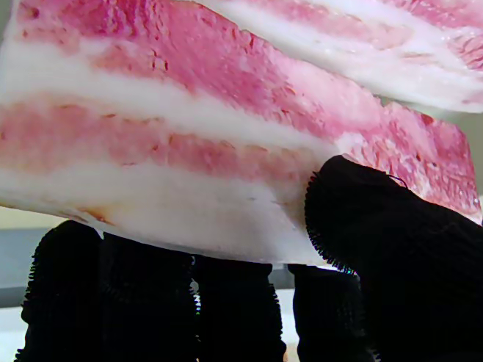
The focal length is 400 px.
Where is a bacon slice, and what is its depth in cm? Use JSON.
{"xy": [158, 131], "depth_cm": 8.7}
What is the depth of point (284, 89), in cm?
10.4
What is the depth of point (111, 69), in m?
0.081
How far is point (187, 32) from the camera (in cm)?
8.9
